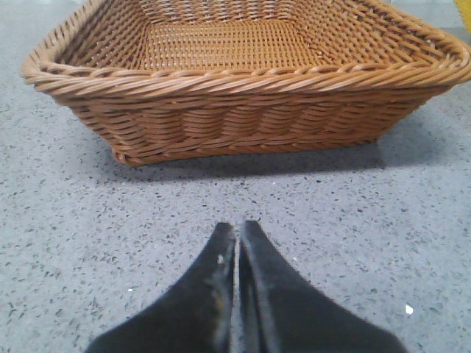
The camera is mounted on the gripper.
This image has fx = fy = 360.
Query: Should the hand be moved left or right to match up with the brown wicker basket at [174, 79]?
Result: Left
Query: Please tell me the depth of the brown wicker basket as seen from the camera. Roughly is fine. Say it as you would aloud.
Result: Seven inches
